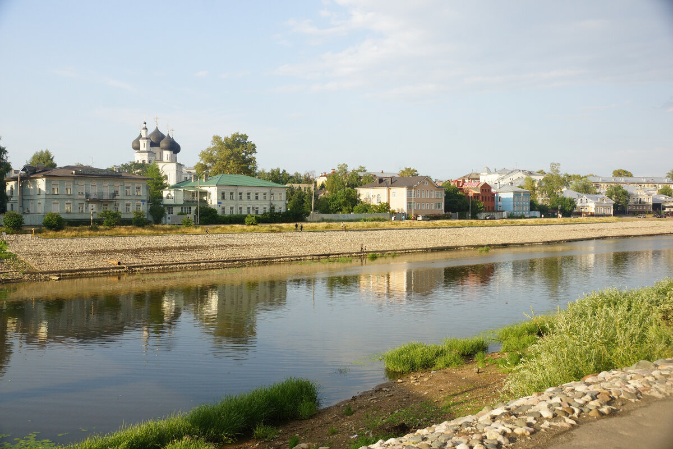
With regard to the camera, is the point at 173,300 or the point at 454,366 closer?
the point at 454,366

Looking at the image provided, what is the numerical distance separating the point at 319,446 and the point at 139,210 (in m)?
53.9

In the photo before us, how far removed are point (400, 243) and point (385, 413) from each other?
4041cm

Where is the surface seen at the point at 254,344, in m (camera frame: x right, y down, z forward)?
(-2.66, 3.89, 15.84)

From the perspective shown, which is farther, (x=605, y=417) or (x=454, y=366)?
(x=454, y=366)

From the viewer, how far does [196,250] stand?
38.6 meters

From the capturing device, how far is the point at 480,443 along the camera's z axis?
6.01m

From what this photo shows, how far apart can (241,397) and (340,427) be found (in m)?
2.45

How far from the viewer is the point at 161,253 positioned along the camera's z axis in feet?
120

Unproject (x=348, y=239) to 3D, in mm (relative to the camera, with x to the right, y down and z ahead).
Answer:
(1223, 1507, 49625)

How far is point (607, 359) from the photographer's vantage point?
330 inches

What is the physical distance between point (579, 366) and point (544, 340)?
1.46 meters

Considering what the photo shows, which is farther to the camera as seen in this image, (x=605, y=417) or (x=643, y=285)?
(x=643, y=285)

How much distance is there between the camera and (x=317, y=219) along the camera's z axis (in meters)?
69.8

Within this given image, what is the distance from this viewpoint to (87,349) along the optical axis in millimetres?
15594

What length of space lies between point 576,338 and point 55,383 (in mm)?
12118

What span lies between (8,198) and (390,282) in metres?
50.1

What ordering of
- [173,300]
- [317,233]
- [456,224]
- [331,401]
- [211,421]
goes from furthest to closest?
[456,224]
[317,233]
[173,300]
[331,401]
[211,421]

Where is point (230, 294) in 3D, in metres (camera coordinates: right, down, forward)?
(-5.46, 3.61, 25.12)

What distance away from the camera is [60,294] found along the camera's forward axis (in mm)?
25031

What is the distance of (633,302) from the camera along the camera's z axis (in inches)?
431

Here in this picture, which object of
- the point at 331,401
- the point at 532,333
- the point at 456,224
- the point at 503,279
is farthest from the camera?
the point at 456,224

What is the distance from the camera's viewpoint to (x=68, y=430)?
380 inches
